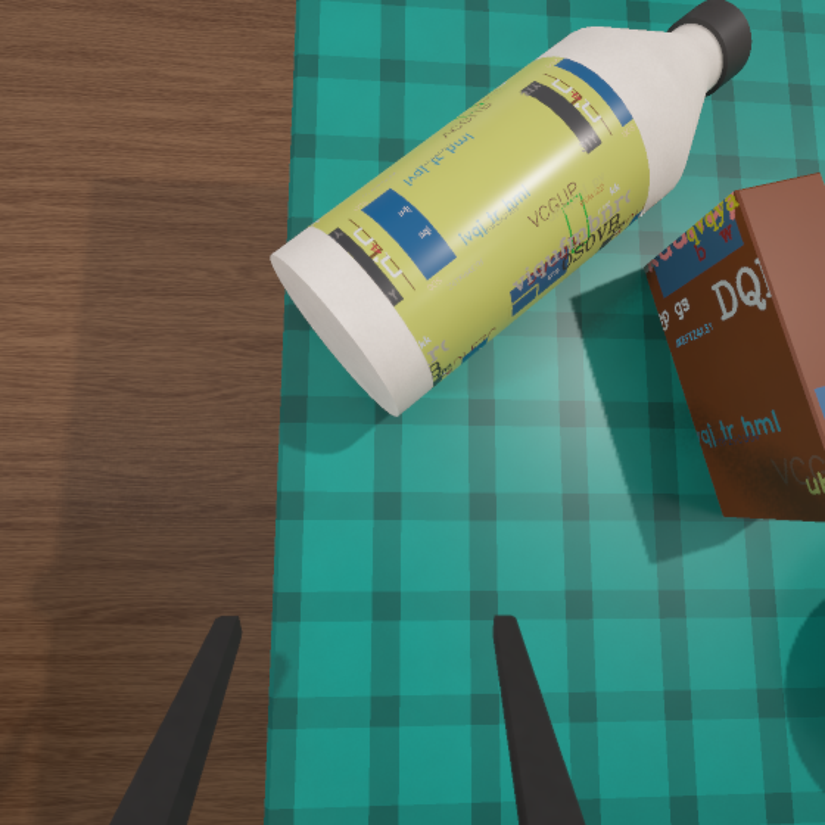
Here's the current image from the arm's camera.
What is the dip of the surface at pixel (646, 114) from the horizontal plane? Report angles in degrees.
~22 degrees.
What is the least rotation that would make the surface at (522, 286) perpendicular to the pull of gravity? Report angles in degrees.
~58 degrees.
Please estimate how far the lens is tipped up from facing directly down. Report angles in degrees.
~9 degrees.
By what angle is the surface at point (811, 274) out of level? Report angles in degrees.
~0 degrees.
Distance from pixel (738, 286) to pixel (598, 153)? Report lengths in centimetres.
~6 centimeters.
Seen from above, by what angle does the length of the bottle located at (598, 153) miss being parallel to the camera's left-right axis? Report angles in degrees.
~40 degrees.
